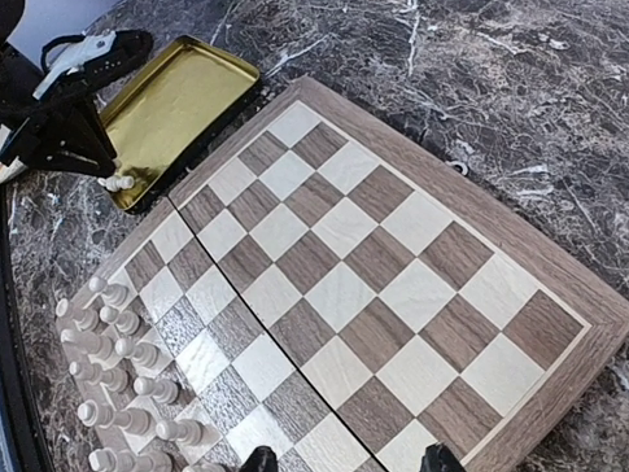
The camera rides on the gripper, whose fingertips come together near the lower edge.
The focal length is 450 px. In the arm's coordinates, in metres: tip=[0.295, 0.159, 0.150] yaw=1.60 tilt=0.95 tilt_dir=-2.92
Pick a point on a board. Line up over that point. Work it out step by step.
Board: at (353, 310)
Where the gripper would land: (415, 459)
Gap right in the picture ≈ -0.031 m
Gap up in the picture ≈ 0.080 m
Picture right, in the arm's axes = (cos(yaw), sin(yaw)) = (cos(1.60), sin(1.60)) = (-0.029, 1.000)
Picture up, in the arm's axes = (-sin(yaw), cos(yaw)) = (-1.000, -0.029)
Move = gap right * picture right + gap up * picture up = -0.031 * (-0.029, 1.000) + 0.080 * (-1.000, -0.029) = (-0.079, -0.033) m
Target = tip + move = (0.295, 0.159) + (-0.079, -0.033) = (0.216, 0.126) m
Distance to move = sqrt((-0.079)^2 + (-0.033)^2) = 0.086 m
Lined up before moving (within 0.02 m)? 0.086 >= 0.02, so no
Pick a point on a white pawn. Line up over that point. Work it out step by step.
White pawn: at (162, 389)
Where the gripper would land: (415, 459)
Gap right in the picture ≈ -0.144 m
Gap up in the picture ≈ 0.035 m
Picture right, in the arm's axes = (cos(yaw), sin(yaw)) = (cos(1.60), sin(1.60)) = (-0.029, 1.000)
Picture up, in the arm's axes = (-sin(yaw), cos(yaw)) = (-1.000, -0.029)
Move = gap right * picture right + gap up * picture up = -0.144 * (-0.029, 1.000) + 0.035 * (-1.000, -0.029) = (-0.031, -0.145) m
Target = tip + move = (0.295, 0.159) + (-0.031, -0.145) = (0.264, 0.014) m
Distance to move = sqrt((-0.031)^2 + (-0.145)^2) = 0.148 m
Lined up before moving (within 0.02 m)? 0.148 >= 0.02, so no
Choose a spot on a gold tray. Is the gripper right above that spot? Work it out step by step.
Gold tray: at (192, 90)
Where the gripper would land: (415, 459)
Gap right in the picture ≈ -0.201 m
Gap up in the picture ≈ 0.325 m
Picture right, in the arm's axes = (cos(yaw), sin(yaw)) = (cos(1.60), sin(1.60)) = (-0.029, 1.000)
Picture up, in the arm's axes = (-sin(yaw), cos(yaw)) = (-1.000, -0.029)
Move = gap right * picture right + gap up * picture up = -0.201 * (-0.029, 1.000) + 0.325 * (-1.000, -0.029) = (-0.319, -0.210) m
Target = tip + move = (0.295, 0.159) + (-0.319, -0.210) = (-0.024, -0.051) m
Distance to move = sqrt((-0.319)^2 + (-0.210)^2) = 0.382 m
Lined up (within 0.02 m)? 0.382 >= 0.02, so no
